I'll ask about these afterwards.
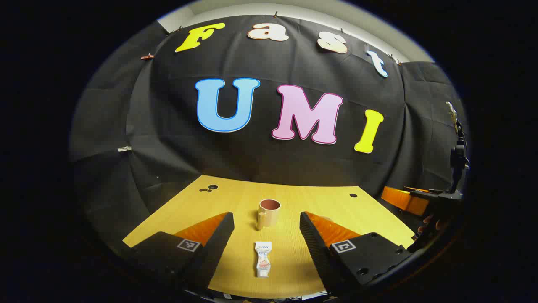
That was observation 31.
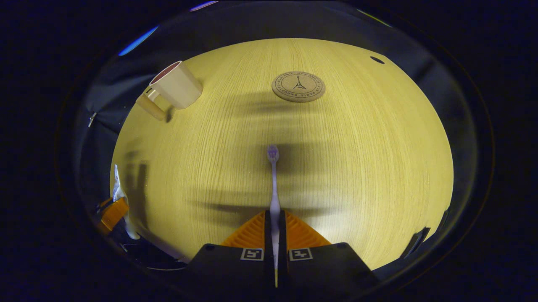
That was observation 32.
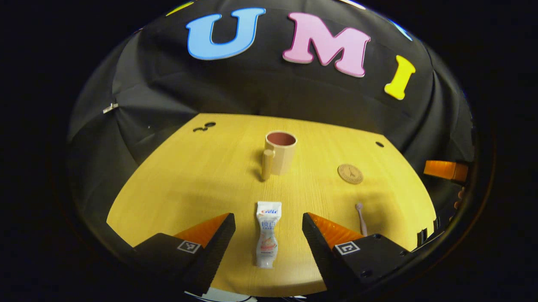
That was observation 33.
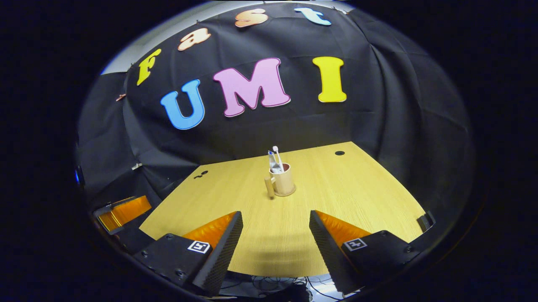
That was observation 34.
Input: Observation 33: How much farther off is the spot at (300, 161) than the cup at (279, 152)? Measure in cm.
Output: 9.5
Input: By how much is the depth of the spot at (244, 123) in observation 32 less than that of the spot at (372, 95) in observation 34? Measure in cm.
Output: 36.5
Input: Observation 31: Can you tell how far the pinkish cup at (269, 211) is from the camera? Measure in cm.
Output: 41.4
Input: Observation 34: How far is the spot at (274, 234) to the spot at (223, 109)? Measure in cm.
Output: 68.9
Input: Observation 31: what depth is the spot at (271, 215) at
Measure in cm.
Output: 42.0
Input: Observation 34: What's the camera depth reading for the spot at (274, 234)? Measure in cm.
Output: 29.3
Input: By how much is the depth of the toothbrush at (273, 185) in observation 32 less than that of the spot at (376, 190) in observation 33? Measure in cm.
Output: 15.2
